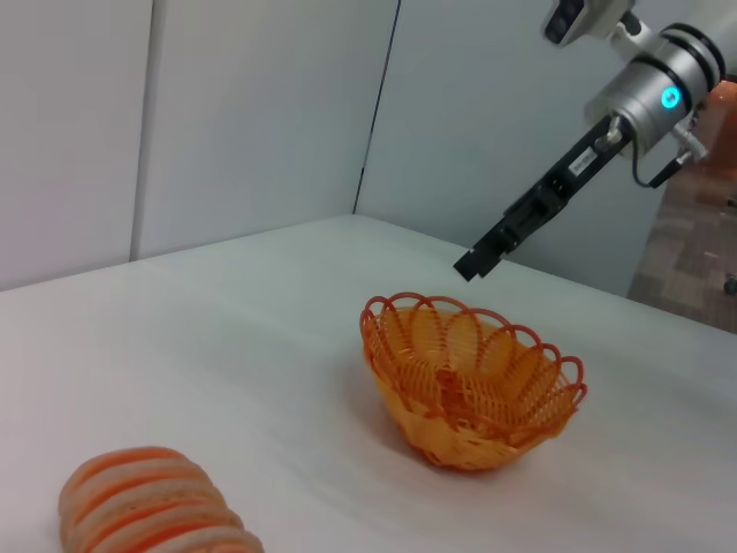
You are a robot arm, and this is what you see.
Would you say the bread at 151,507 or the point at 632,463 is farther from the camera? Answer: It's the point at 632,463.
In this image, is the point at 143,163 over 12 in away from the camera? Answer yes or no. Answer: Yes
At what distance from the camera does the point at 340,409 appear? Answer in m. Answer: Looks like 0.426 m.
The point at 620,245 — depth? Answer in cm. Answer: 83.0 cm or so.
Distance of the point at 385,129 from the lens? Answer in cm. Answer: It's roughly 89.4 cm from the lens.
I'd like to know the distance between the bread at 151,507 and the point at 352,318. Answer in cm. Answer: Around 33.2 cm, point to point.
